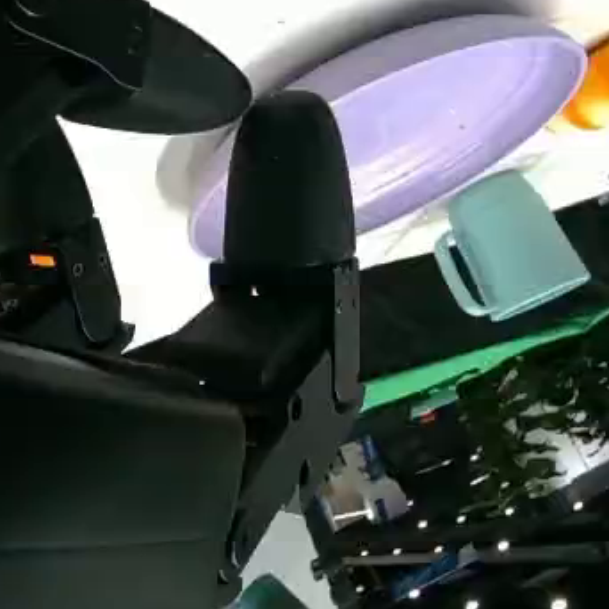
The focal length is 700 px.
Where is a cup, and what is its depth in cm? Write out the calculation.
Location: (510, 248)
Edge pixels: (447, 284), (554, 217)
Size in pixels = sqrt((554 - 447)**2 + (284 - 217)**2) = 126 px
Physical size ~ 9.4 cm
Depth = focal length * physical size / size in pixels = 700 * 9.4 / 126 = 52.2 cm
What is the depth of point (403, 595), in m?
4.294
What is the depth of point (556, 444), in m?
3.941
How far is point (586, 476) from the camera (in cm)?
407.2
